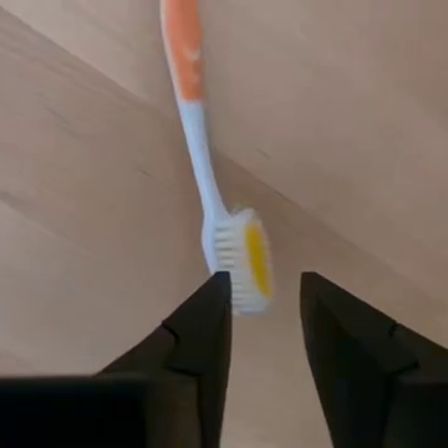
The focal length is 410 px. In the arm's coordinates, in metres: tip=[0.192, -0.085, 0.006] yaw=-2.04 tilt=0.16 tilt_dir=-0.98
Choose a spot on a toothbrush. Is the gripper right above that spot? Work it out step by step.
Toothbrush: pixel (235, 247)
Where the gripper would land: (263, 273)
Error right in the image ≈ -0.008 m
Error up in the image ≈ 0.008 m
Image right, in the arm's axes = (cos(yaw), sin(yaw)) = (cos(-2.04), sin(-2.04)) = (-0.452, -0.892)
Image up, in the arm's axes = (-sin(yaw), cos(yaw)) = (0.892, -0.452)
Move = error right × image right + error up × image up = -0.008 × (-0.452, -0.892) + 0.008 × (0.892, -0.452) = (0.011, 0.004) m
New position = tip + move = (0.192, -0.085) + (0.011, 0.004) = (0.203, -0.081) m
Distance to move = √(0.011² + 0.004²) = 0.012 m
Lined up (within 0.02 m)? 0.012 < 0.02, so yes
